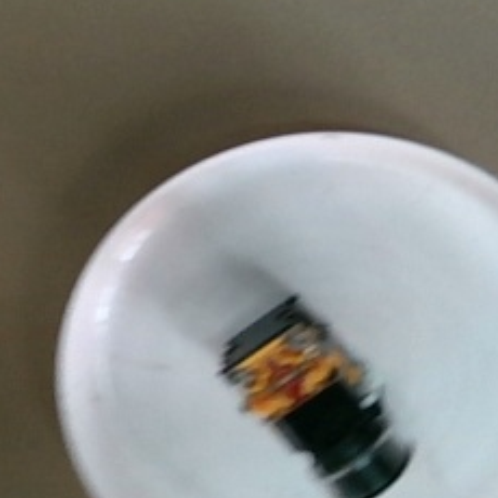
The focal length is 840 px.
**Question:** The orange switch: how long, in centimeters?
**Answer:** I'd guess 6.9 centimeters.

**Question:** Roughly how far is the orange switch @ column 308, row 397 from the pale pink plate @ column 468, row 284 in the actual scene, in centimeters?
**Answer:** They're about 6.7 centimeters apart.

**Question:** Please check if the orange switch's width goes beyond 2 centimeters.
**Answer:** yes

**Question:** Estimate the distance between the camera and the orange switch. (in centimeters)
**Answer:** I'd estimate 27.3 centimeters.

